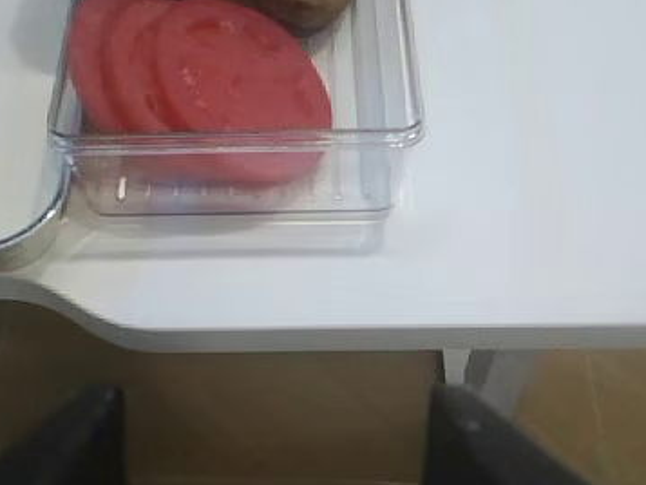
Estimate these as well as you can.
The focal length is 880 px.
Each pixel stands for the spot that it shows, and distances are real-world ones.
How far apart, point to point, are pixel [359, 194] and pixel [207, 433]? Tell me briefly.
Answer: Just about 92.1 cm.
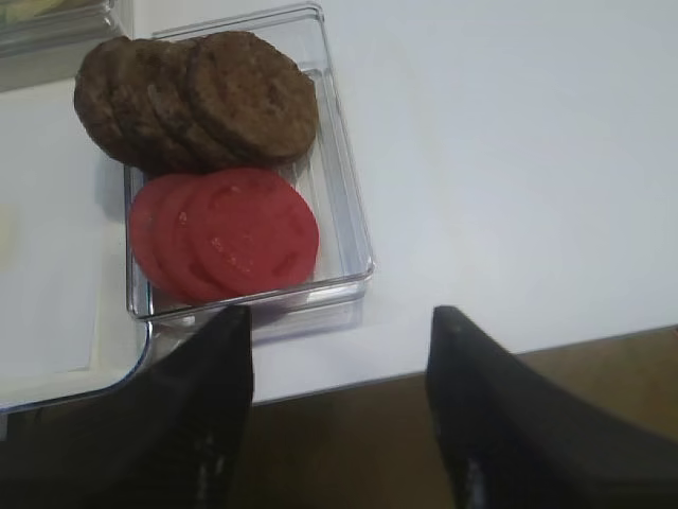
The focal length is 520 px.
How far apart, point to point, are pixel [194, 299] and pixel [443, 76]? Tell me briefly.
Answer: Just about 23.1 cm.
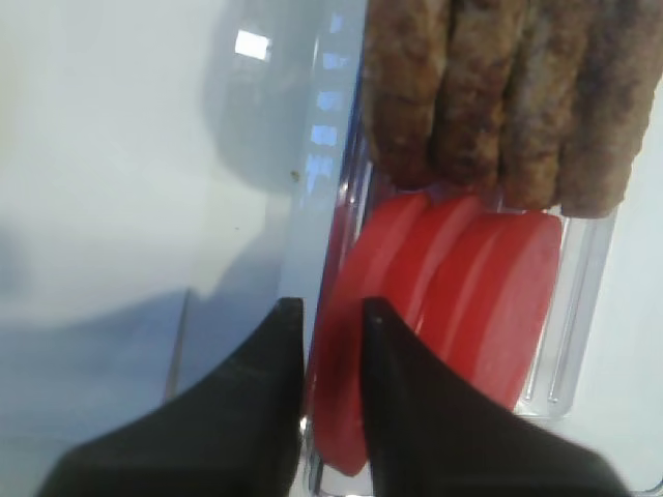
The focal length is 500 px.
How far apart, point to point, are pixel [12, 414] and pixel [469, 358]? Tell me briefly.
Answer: Just about 13.9 cm.
